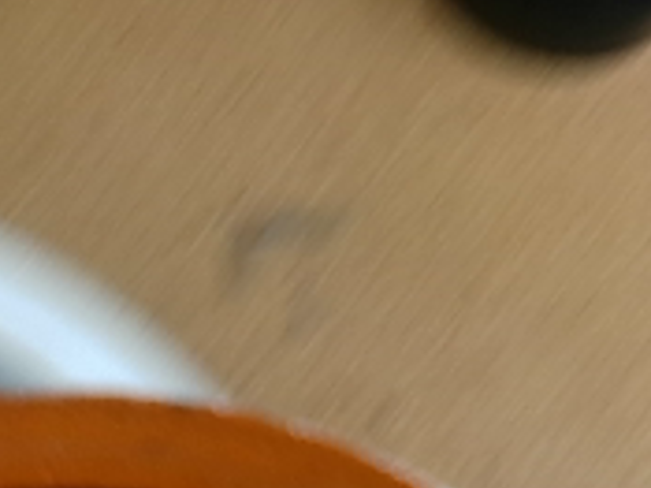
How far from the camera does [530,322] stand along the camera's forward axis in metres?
0.417

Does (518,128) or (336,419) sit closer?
(336,419)

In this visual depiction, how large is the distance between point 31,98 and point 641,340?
253 millimetres

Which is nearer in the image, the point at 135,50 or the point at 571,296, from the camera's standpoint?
the point at 571,296

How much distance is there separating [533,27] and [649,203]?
0.084 m

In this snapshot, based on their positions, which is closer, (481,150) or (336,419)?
(336,419)

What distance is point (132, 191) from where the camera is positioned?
1.442 ft

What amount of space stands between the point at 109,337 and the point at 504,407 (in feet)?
0.709

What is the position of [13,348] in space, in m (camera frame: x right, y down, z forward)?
(-0.058, 0.019, 0.222)

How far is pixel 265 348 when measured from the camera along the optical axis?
16.26 inches

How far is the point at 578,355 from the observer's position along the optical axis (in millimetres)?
411

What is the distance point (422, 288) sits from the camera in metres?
0.423

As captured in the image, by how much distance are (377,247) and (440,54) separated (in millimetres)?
92

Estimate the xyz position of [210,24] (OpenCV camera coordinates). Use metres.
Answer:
(-0.048, -0.091, 0.472)

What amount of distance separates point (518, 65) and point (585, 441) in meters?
0.158

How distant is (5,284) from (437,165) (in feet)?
0.812

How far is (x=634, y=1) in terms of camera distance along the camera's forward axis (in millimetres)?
442

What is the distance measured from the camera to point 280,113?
0.454m

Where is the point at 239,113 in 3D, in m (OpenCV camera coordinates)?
(-0.034, -0.052, 0.454)

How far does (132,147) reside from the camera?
44.8cm

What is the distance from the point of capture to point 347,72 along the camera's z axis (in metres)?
0.462
